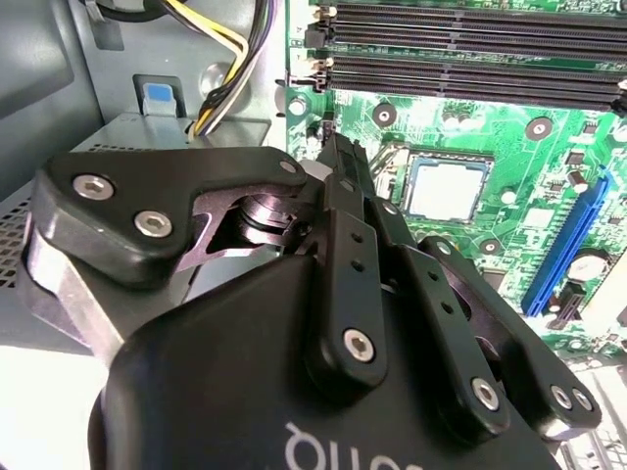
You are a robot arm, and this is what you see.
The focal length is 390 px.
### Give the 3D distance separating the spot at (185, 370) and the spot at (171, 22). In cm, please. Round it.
It's about 19 centimetres.

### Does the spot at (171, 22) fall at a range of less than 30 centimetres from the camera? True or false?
true

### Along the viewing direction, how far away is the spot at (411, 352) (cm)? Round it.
8 centimetres.

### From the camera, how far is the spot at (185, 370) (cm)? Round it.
6 centimetres from the camera.

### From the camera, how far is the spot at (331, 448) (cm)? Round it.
Looks like 6 centimetres.

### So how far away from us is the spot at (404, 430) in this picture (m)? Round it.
It's 0.07 metres away.

